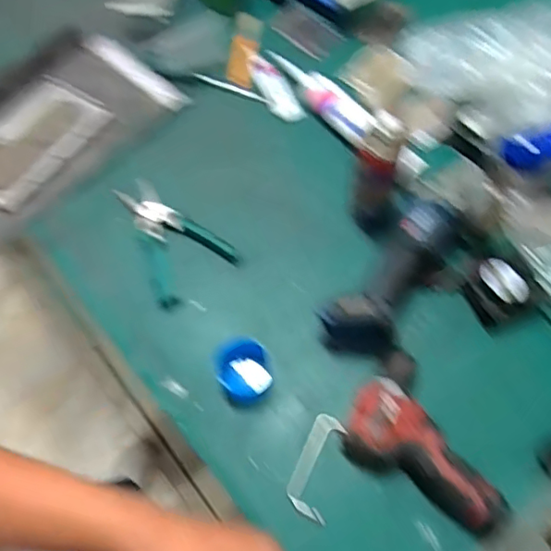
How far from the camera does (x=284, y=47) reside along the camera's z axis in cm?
100.5

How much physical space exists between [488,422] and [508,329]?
0.393ft

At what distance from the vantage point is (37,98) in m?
0.926

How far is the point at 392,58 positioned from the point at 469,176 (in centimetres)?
19.6

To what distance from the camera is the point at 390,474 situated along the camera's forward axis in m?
0.641

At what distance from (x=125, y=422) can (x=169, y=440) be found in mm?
136

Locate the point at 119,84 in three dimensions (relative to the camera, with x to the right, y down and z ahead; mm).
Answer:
(-260, -318, 928)

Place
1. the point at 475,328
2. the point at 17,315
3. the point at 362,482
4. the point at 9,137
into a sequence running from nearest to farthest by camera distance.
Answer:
1. the point at 362,482
2. the point at 475,328
3. the point at 9,137
4. the point at 17,315

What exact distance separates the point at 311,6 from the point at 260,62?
0.176 metres

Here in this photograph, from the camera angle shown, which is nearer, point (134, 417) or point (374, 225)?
point (374, 225)

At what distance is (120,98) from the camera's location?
918mm

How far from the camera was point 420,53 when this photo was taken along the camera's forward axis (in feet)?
3.156

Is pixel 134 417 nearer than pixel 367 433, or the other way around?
pixel 367 433

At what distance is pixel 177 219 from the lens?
796 mm

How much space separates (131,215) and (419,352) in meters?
0.449

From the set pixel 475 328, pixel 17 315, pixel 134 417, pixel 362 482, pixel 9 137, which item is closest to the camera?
pixel 362 482

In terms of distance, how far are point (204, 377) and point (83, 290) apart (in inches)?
8.71

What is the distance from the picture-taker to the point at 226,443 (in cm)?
68.3

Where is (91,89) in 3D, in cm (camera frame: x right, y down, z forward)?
(-30.6, -31.0, 92.8)

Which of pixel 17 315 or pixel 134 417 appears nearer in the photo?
pixel 134 417

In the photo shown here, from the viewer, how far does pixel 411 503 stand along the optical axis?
2.065ft

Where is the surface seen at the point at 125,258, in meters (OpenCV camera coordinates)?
(-0.211, -0.024, 0.784)

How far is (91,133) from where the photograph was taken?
34.75 inches
